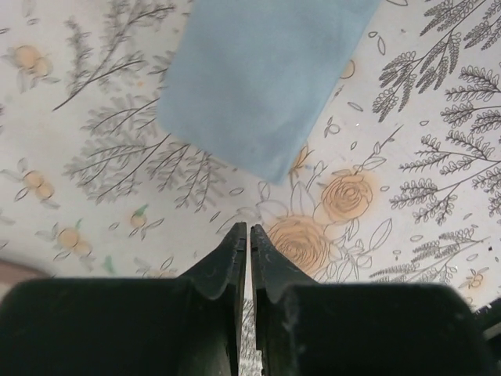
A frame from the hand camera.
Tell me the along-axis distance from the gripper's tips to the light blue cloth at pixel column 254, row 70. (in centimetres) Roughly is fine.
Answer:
5 centimetres forward.
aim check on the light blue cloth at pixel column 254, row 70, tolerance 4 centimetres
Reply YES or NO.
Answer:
NO.
